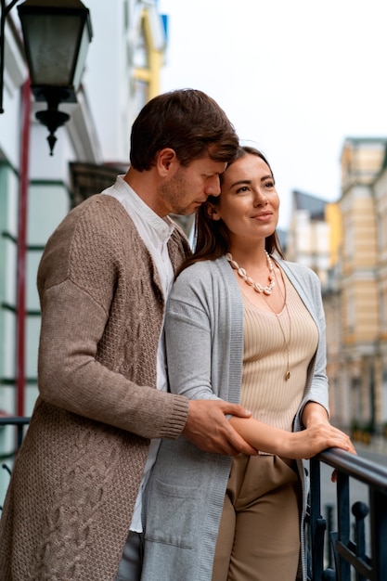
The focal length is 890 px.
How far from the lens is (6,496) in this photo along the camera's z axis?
2355 millimetres

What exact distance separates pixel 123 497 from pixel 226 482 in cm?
30

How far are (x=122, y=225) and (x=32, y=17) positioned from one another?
2.43 meters

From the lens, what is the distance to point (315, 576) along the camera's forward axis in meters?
2.52

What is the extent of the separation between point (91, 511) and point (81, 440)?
6.9 inches

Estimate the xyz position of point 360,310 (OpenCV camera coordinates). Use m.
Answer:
(7.75, 0.93, 41.22)

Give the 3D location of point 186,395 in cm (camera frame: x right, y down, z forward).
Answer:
(-2, 28, 236)

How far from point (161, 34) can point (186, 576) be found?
27.4m

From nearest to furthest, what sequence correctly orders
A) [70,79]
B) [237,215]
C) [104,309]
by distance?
[104,309]
[237,215]
[70,79]

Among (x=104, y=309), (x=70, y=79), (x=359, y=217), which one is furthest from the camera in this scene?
(x=359, y=217)

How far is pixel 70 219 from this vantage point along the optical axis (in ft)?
7.48

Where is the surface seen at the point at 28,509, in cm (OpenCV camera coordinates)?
(-41, 55, 222)

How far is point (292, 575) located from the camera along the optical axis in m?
2.49

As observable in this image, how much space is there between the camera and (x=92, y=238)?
7.34 feet

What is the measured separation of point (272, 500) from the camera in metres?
2.47

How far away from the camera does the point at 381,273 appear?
3934 cm

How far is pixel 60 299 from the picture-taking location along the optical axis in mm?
2143

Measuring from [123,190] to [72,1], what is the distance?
2.22 metres

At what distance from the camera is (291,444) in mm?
2326

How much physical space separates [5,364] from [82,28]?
289cm

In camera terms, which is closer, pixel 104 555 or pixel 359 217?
pixel 104 555

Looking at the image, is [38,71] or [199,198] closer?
[199,198]

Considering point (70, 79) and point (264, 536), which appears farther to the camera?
point (70, 79)
